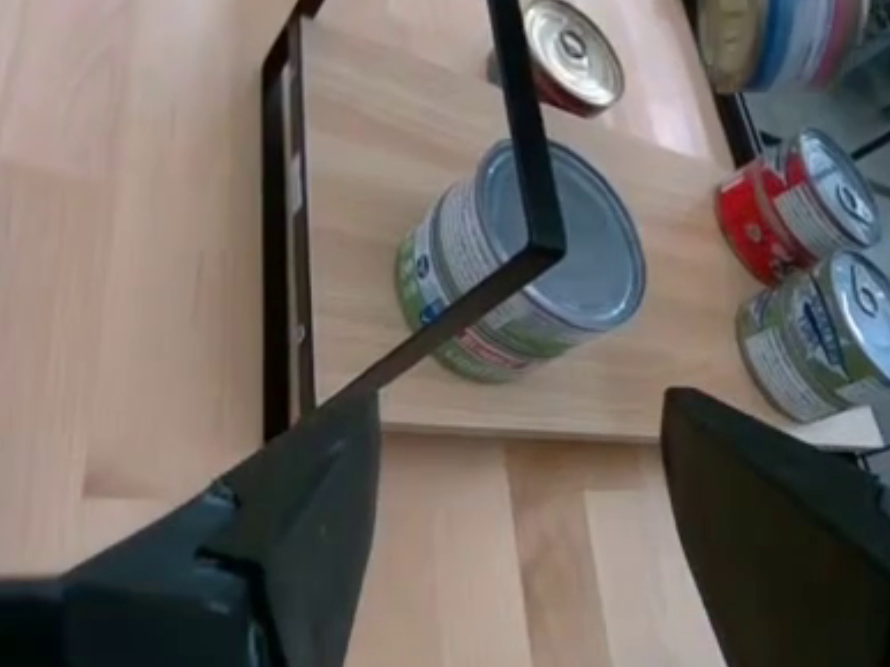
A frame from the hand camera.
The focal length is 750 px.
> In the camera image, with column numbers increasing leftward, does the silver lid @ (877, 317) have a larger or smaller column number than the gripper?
smaller
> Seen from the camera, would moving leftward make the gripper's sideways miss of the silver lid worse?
yes
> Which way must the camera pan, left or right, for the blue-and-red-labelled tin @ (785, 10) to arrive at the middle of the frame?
right
